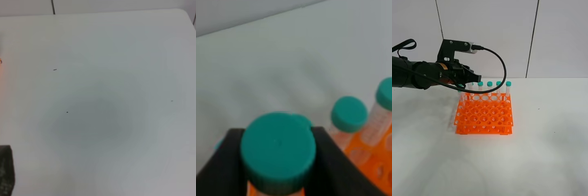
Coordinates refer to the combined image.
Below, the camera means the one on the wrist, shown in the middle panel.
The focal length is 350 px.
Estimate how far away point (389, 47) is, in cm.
40.5
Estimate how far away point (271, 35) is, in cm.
42.2
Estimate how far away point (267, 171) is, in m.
0.087
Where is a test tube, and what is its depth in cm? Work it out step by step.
Location: (278, 149)
Edges: (241, 158), (315, 158)
Apparent size = 315 − 241 = 74 px
True size ≈ 1.9 cm
Depth = focal length × true size ÷ apparent size = 350 × 1.9 ÷ 74 = 9.0 cm
